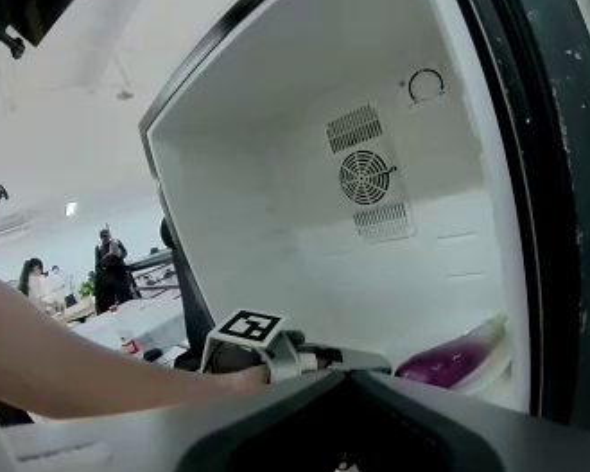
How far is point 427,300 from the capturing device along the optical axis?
0.394 m

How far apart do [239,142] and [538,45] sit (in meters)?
0.447

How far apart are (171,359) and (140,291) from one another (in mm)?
1716

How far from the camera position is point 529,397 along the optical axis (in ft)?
0.424

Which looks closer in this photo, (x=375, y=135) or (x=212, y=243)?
(x=375, y=135)

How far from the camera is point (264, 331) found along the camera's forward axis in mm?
285

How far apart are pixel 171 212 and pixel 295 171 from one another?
22.1 cm

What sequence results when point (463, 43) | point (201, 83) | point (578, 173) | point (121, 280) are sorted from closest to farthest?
point (578, 173) < point (463, 43) < point (201, 83) < point (121, 280)

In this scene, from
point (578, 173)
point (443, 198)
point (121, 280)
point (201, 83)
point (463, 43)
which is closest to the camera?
point (578, 173)

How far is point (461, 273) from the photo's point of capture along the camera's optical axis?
0.345 metres

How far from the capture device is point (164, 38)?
304.5 centimetres

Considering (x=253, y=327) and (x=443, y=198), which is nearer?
(x=253, y=327)

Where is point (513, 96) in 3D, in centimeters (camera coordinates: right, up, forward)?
(7.9, 5.5, 7.5)

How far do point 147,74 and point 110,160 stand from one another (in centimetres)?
142.5

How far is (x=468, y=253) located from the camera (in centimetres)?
33.0

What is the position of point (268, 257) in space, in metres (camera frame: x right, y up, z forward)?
(-0.049, -0.038, 0.491)

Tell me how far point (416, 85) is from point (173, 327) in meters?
1.277

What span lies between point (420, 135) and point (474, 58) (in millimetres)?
237

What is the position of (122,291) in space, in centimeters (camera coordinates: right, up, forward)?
(-160.5, -49.3, 236.3)

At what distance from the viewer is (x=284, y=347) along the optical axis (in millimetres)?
272

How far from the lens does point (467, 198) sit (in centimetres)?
31.2

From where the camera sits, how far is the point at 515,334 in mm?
133

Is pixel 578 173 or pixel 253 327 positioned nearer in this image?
pixel 578 173
